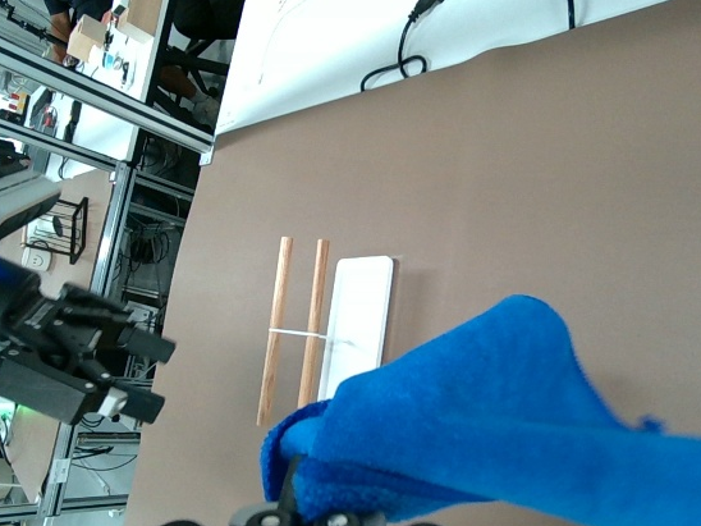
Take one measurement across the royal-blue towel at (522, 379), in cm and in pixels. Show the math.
Actual size ≈ 6.7 cm
Endpoints: (510, 501), (531, 298)
Apparent size = sqrt((531 - 510)^2 + (501 - 298)^2) = 204 px
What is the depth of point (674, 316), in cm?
43.4
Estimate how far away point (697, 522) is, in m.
0.141
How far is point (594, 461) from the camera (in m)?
0.141
